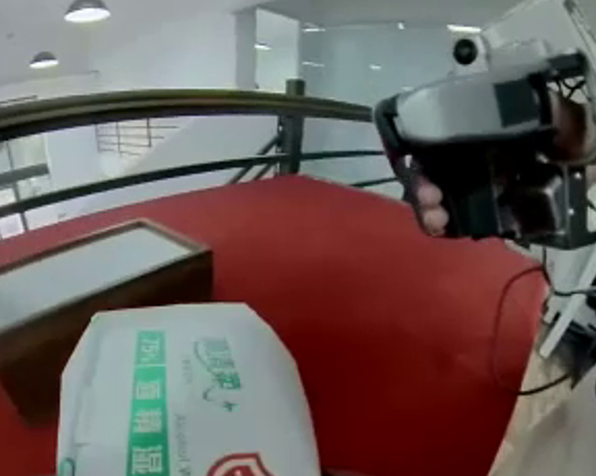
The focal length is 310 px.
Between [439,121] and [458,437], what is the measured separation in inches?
9.35

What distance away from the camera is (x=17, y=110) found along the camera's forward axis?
522 mm

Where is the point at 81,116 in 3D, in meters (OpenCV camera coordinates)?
(-0.493, -0.327, 0.642)

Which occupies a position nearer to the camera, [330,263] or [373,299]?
[373,299]

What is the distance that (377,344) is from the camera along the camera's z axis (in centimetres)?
32.5

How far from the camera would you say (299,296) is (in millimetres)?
392

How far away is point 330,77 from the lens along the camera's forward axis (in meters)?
4.497

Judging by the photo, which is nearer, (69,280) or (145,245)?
(69,280)

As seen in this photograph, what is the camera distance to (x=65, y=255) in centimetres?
24.3

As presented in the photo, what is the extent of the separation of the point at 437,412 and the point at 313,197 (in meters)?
0.634

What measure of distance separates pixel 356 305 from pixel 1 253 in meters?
0.645

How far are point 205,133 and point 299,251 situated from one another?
7.849ft

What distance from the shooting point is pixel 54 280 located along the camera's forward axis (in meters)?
0.198

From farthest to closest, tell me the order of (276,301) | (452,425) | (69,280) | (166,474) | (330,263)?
(330,263) > (276,301) > (452,425) > (69,280) > (166,474)

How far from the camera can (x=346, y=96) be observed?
4460mm

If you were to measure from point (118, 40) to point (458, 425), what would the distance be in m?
6.436

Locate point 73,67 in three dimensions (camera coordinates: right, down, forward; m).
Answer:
(-3.840, -3.504, 4.746)

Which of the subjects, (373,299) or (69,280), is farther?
(373,299)

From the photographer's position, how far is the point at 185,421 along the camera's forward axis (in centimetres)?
8.5

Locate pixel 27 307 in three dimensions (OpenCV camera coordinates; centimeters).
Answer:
(-18.7, 4.1, 16.1)

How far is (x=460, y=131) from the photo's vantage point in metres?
0.137

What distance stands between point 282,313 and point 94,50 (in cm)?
700.5

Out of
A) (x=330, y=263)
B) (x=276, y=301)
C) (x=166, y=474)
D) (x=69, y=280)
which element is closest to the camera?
(x=166, y=474)
